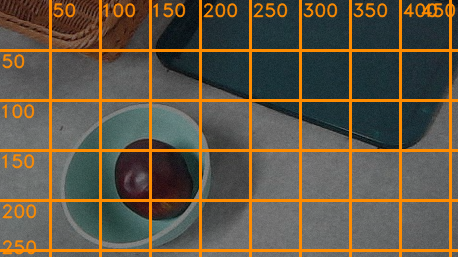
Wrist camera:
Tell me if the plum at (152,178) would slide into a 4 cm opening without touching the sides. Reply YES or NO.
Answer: NO.
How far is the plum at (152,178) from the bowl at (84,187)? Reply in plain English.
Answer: Around 6.8 cm, point to point.
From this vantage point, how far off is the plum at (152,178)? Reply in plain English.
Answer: The camera is 32.0 cm from the plum at (152,178).
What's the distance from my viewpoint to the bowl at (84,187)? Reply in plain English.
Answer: Close to 35.2 cm.
